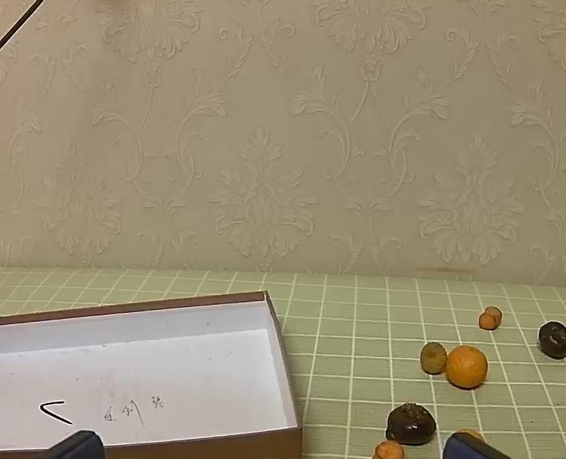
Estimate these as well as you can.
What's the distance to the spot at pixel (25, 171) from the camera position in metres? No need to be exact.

about 0.70 m

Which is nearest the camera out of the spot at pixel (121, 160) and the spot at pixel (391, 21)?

the spot at pixel (391, 21)

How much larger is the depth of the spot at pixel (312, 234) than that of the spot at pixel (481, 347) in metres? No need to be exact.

about 0.17 m

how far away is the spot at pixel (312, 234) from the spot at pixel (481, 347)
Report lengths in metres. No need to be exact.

about 0.27 m

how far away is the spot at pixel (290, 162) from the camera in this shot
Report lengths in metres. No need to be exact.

about 0.65 m

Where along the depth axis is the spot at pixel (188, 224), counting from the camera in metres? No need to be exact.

about 0.69 m

